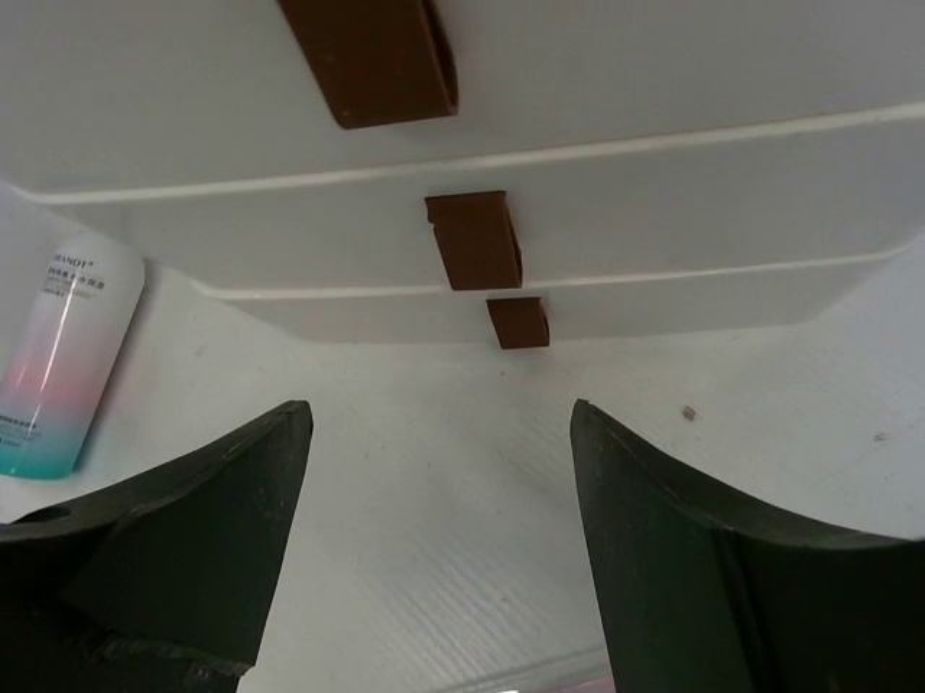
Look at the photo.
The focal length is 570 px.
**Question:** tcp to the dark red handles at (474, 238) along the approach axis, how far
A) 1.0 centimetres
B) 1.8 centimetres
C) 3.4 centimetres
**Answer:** C

